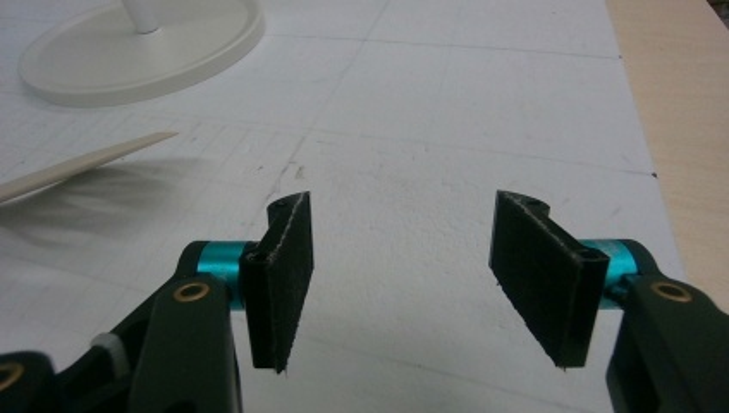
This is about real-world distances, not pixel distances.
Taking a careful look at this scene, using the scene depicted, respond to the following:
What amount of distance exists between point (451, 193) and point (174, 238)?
144 mm

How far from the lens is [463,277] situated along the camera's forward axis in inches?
6.43

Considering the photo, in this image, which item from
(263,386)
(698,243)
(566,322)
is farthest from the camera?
(698,243)

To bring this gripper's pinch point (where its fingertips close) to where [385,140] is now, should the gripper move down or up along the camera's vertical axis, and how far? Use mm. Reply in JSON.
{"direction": "up", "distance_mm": 47}

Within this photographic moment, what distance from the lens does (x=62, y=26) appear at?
0.361 m

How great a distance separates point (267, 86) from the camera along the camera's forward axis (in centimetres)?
28.0

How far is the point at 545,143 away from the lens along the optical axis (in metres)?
0.215

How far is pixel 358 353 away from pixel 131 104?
25.6 cm

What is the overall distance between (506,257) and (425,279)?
7.3cm

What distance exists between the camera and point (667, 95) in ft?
0.783

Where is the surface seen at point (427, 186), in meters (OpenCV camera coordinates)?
(0.034, -0.010, 0.200)

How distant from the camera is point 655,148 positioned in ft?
0.679

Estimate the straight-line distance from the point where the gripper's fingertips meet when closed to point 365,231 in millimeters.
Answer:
72

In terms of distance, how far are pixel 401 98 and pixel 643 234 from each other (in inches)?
6.26

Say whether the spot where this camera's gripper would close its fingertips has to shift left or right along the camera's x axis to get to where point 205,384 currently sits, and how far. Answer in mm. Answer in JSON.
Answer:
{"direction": "left", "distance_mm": 30}

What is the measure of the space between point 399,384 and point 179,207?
14.7 cm

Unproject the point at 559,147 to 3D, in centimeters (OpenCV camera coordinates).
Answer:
(11.2, -3.4, 21.3)

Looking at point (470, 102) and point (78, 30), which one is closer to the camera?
point (470, 102)

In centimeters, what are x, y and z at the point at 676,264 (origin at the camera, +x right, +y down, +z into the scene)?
(13.4, 2.5, 15.9)

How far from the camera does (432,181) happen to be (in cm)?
20.2

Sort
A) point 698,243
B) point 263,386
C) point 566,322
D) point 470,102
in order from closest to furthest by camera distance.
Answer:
point 566,322, point 263,386, point 698,243, point 470,102

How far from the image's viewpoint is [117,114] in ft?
0.888

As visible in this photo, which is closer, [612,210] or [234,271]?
[234,271]

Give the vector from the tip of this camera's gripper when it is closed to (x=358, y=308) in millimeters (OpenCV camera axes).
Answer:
(-11, 37, 45)

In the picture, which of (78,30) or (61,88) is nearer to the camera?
(61,88)

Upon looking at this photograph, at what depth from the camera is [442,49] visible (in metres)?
0.298

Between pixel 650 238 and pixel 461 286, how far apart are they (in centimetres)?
9.1
